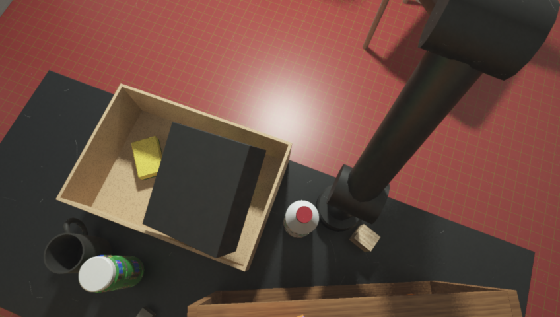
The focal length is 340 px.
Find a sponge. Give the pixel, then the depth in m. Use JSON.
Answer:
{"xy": [147, 157], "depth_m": 0.764}

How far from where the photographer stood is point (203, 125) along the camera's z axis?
0.761 meters

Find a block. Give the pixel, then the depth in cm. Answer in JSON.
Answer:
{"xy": [364, 238], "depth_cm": 70.6}

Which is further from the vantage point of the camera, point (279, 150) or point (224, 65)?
point (224, 65)

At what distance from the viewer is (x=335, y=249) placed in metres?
0.744

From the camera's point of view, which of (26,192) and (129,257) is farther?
(26,192)

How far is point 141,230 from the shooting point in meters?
0.628

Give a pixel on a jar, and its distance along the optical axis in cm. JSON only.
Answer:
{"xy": [110, 273], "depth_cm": 57.7}

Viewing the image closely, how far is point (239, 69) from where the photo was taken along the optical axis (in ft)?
5.653

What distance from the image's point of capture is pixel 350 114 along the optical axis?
1.667 m

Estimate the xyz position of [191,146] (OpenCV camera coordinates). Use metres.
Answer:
(-0.152, -0.021, 0.588)

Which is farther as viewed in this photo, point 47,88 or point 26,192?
point 47,88

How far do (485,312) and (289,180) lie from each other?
44.0 cm

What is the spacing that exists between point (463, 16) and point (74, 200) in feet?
2.379

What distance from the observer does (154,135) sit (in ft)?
2.643

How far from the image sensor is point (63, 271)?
63.4 cm

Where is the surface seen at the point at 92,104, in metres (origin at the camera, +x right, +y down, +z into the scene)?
(-0.455, -0.132, 0.828)

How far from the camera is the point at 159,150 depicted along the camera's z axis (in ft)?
2.539

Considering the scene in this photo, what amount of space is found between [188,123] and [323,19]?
130.5 cm

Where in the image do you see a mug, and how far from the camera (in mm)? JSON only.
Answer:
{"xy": [71, 249], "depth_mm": 698}

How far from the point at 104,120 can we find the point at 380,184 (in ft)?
1.804
